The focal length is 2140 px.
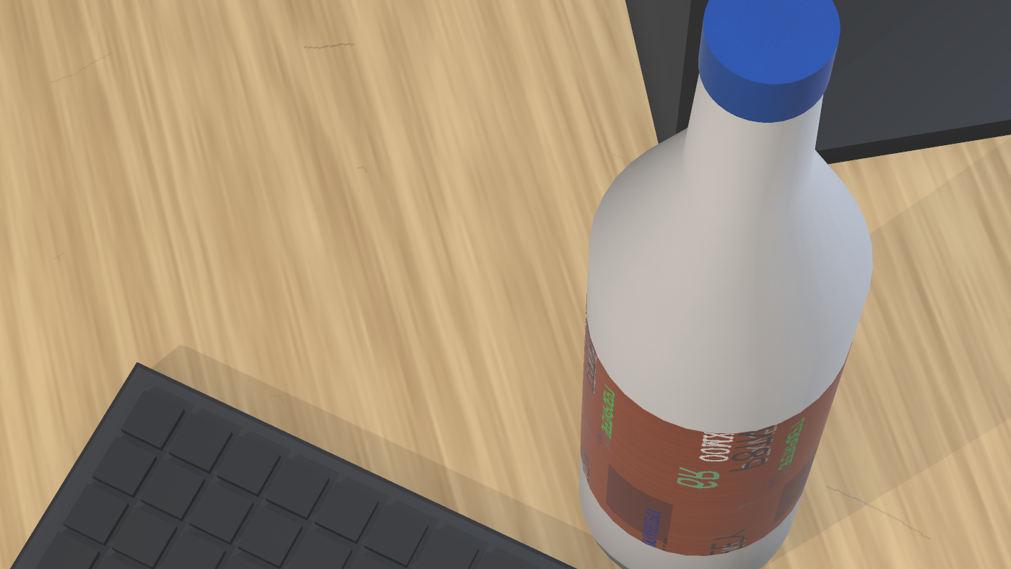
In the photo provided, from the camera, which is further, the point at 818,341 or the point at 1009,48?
the point at 1009,48

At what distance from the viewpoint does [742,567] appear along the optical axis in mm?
713

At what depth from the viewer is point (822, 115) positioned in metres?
0.789

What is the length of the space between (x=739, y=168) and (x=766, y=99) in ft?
0.109

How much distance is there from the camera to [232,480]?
72.8 cm

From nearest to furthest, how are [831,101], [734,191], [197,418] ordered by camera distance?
[734,191], [197,418], [831,101]

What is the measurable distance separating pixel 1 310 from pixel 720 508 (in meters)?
0.284

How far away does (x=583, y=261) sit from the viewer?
779mm

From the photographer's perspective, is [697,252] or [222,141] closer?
[697,252]

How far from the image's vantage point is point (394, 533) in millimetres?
719

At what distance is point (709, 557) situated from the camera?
692 mm

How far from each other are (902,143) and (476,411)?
18.7 centimetres

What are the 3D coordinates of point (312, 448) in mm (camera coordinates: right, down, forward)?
(-66, 56, 735)

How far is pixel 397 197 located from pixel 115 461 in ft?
0.475

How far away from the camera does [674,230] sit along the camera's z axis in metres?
0.534

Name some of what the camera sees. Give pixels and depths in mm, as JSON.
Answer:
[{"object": "bottle", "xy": [721, 305], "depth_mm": 539}]

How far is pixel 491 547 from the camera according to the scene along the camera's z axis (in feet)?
2.359

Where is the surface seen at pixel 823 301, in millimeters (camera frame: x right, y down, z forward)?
(82, 4, 549)
